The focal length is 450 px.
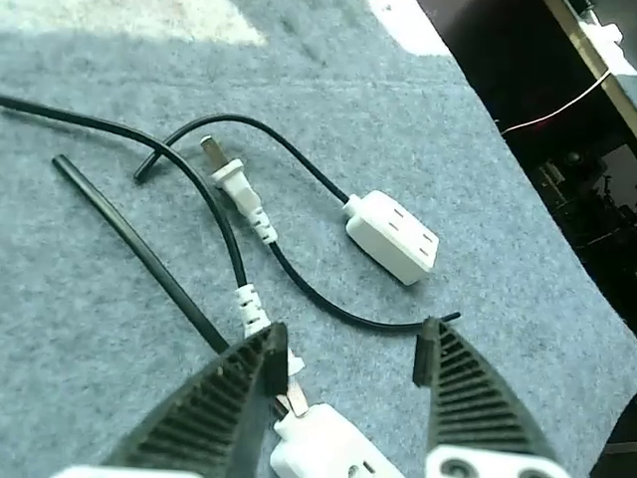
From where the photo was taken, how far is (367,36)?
33.1cm

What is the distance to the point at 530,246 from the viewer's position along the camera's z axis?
0.341 meters

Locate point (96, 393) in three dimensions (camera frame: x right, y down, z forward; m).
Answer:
(-0.078, 0.051, 0.150)

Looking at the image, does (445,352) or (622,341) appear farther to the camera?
(622,341)

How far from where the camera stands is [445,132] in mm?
337

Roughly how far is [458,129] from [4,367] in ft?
1.041

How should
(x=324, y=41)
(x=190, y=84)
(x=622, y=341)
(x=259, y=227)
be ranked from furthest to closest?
(x=622, y=341), (x=324, y=41), (x=190, y=84), (x=259, y=227)

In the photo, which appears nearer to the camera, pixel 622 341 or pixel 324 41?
pixel 324 41

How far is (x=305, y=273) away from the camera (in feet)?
0.705

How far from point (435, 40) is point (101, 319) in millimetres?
350

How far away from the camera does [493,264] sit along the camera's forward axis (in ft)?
1.000

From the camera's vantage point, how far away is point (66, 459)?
139mm

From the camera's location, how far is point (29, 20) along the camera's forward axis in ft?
0.616

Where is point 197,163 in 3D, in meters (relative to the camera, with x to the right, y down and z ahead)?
(-0.061, -0.035, 0.207)

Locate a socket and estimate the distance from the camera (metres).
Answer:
(323, 449), 0.165 metres

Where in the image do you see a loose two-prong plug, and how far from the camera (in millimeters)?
(237,184), 195 millimeters

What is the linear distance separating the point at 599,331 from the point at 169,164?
1.099ft

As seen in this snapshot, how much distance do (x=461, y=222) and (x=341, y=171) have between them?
97 millimetres

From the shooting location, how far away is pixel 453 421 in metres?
0.087
